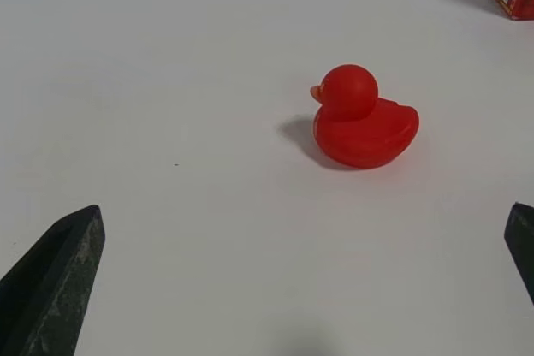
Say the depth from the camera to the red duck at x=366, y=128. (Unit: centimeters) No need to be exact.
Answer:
about 30 cm
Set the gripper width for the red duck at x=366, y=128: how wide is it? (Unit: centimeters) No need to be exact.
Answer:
about 4 cm
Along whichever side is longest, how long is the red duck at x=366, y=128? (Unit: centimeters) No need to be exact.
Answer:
about 6 cm
